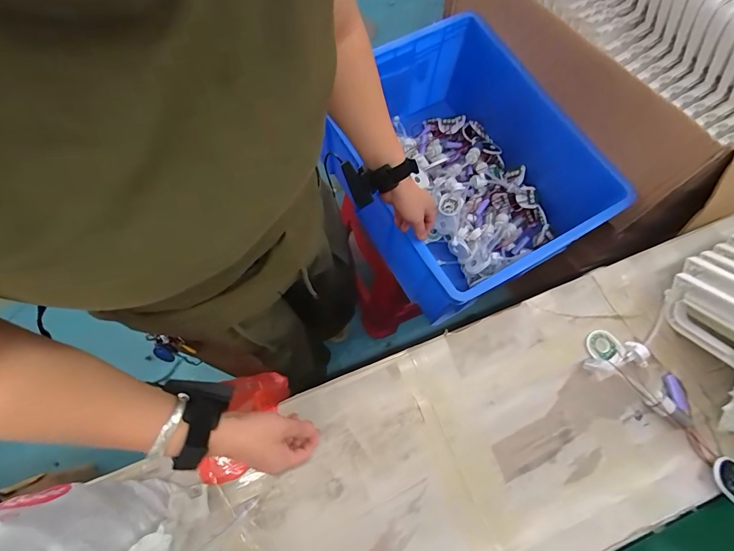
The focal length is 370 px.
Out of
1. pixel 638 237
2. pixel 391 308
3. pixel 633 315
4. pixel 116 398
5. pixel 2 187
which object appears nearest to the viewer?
pixel 2 187

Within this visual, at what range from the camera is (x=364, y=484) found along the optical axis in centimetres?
50.4

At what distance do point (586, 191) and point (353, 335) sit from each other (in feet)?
2.735

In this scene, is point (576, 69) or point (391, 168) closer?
point (391, 168)

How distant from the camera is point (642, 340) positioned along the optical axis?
0.571m

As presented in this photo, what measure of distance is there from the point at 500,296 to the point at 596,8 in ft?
2.608

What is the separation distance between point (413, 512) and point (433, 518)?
28mm

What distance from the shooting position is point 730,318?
1.637ft

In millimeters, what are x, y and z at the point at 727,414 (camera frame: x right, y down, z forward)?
(526, 203, 529)

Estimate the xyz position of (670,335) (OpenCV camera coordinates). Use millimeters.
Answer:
(489, 97, 589)

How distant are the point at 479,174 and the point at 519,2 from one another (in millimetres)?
314

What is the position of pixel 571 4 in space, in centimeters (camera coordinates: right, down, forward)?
(47.4, -62.6, 86.0)

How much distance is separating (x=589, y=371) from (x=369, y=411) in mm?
339

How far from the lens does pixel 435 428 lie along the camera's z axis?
0.530 m

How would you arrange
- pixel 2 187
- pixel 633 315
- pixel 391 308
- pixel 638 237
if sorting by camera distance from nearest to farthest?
pixel 2 187 → pixel 633 315 → pixel 638 237 → pixel 391 308

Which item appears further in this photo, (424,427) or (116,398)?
(424,427)

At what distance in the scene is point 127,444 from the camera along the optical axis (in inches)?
11.88

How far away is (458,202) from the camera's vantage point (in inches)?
31.28

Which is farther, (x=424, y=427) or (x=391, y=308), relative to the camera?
(x=391, y=308)

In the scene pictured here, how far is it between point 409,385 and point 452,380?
0.216ft

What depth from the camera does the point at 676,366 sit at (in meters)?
0.583

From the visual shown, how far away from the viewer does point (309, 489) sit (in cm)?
50.3

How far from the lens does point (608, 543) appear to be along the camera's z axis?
0.486 m
